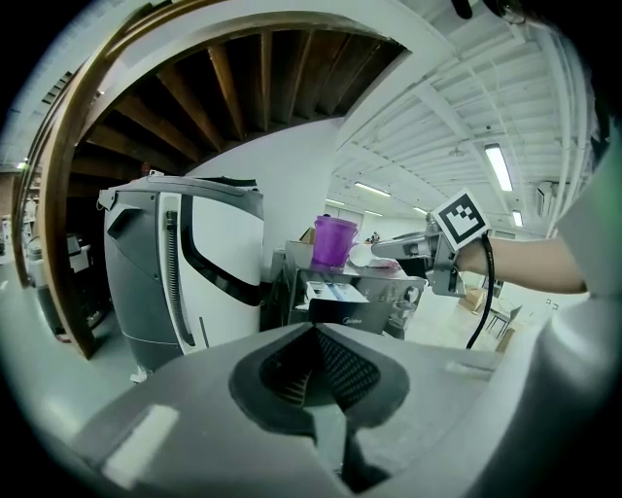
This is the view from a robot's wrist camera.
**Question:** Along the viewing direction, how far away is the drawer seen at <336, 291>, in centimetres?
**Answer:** about 44.1 cm

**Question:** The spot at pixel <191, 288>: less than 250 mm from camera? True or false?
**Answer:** false

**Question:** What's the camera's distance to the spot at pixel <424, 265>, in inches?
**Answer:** about 9.1 in

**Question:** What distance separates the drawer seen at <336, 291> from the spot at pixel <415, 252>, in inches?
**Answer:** about 10.9 in

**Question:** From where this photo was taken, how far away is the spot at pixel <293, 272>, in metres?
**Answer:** about 0.457 m

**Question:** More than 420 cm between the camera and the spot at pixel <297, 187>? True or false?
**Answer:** false

